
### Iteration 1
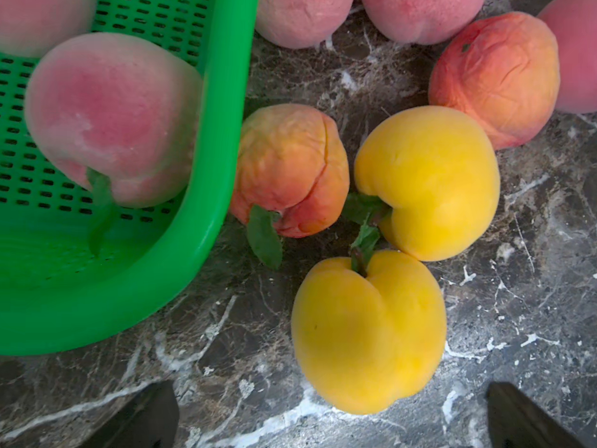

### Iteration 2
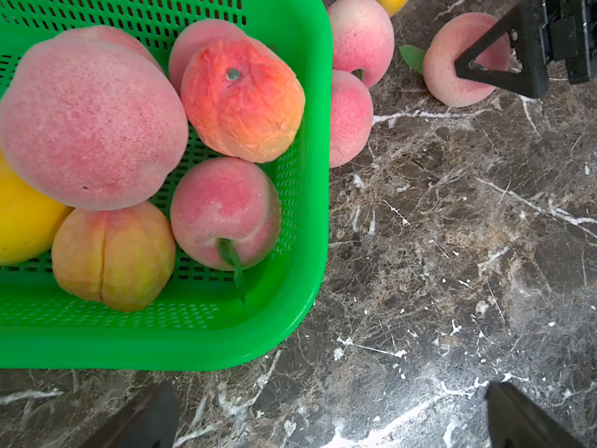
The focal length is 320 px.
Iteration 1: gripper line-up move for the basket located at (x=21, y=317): 10.2cm to the left / 1.2cm up.

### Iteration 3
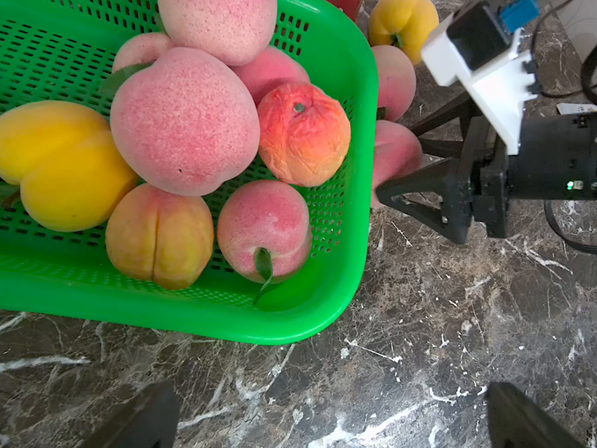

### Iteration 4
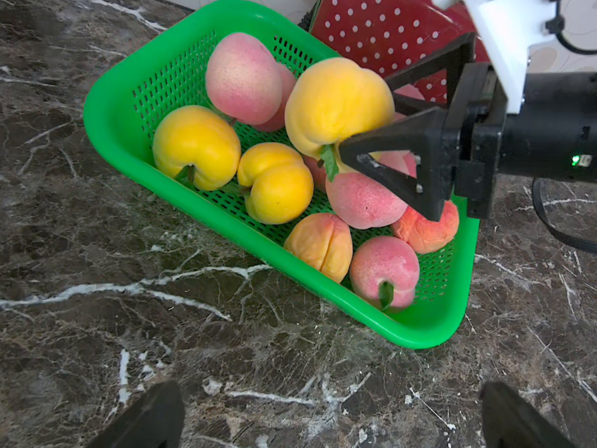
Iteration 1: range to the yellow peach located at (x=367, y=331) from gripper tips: 5.1cm.
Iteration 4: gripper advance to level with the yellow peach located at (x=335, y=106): 16.5cm.
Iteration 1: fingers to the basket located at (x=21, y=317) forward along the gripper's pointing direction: 1.8cm.
